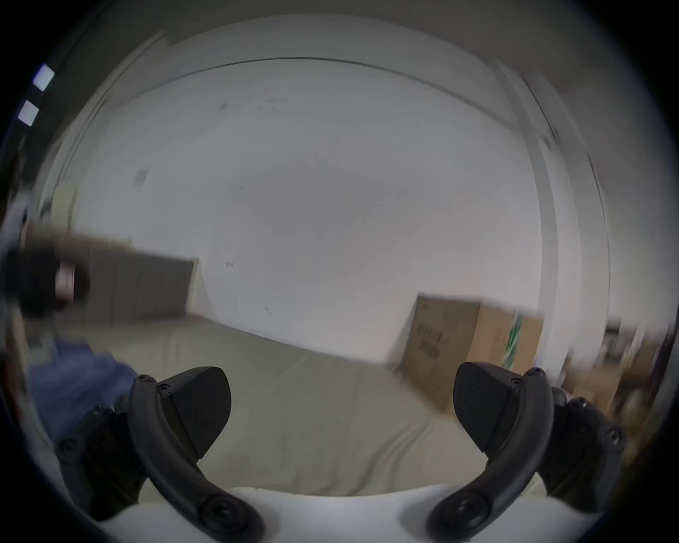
(1) the depth at the point at (x=495, y=151)?
Solution: 1.32 m
(2) does the point at (x=264, y=374) exceed 1 m in distance from the camera
Solution: no
(3) Less than 0.5 m from the camera: is that where the point at (x=446, y=265) is?
Solution: no
(4) I need to know if the point at (x=491, y=139) is closer than 3 m to the camera.
Solution: yes
(5) Estimate the distance from the camera to the point at (x=404, y=361).
Solution: 1.17 m
(6) What distance is the point at (x=327, y=170) from the camera at?
Solution: 1.27 m
(7) I want to know how far the point at (x=404, y=361) is from the point at (x=446, y=265).
Solution: 0.71 m
(8) Give me the depth of the point at (x=366, y=312).
Solution: 1.23 m
